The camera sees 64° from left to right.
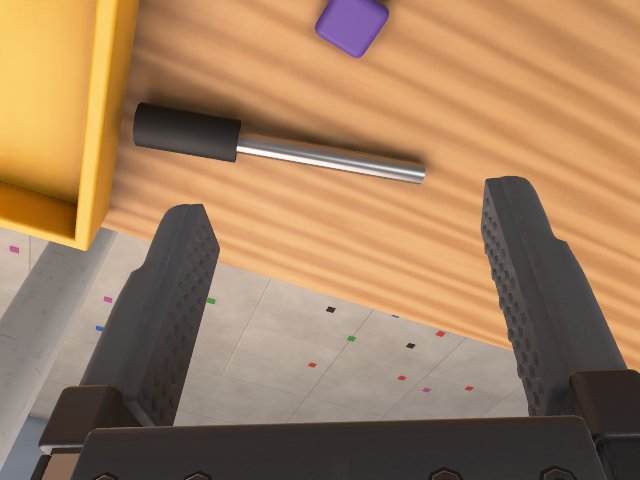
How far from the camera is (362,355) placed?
1.664 meters

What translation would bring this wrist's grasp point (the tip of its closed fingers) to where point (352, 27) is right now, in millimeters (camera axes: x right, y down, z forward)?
(8, -87, 93)

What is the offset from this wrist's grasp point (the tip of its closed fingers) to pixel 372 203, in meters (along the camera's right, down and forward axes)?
(0.025, -0.015, 0.170)

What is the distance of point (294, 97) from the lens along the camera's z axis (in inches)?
10.07

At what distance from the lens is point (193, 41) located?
23.9cm

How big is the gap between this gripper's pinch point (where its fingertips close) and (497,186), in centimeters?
3.8

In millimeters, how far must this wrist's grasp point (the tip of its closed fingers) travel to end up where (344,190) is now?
167

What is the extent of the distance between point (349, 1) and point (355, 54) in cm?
2.3

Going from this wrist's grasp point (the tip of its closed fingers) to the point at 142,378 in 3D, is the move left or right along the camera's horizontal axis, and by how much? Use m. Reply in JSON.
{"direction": "left", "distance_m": 0.038}

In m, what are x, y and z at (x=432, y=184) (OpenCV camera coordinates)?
(0.064, -0.032, 0.289)

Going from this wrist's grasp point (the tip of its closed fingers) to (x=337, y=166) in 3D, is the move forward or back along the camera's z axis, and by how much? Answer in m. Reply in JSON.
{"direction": "forward", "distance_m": 0.137}

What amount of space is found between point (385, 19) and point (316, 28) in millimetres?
30

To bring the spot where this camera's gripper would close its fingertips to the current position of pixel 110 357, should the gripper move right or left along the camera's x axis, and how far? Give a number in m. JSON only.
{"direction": "left", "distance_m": 0.045}

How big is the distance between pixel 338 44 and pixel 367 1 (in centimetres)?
2.2

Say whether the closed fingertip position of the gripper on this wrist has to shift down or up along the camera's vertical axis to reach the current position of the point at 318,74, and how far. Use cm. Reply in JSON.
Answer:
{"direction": "up", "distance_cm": 7.4}

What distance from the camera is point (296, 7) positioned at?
22.6 centimetres

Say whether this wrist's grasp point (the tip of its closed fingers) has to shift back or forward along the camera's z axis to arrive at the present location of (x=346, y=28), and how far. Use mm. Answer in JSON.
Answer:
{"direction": "forward", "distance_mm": 93}

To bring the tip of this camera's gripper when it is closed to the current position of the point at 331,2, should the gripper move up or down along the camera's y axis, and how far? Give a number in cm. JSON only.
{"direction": "up", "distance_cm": 9.5}

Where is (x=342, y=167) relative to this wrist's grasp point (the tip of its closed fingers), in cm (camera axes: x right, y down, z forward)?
(0.6, -3.2, 13.7)

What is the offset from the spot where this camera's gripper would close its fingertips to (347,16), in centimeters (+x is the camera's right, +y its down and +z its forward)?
(0.6, -9.0, 9.0)
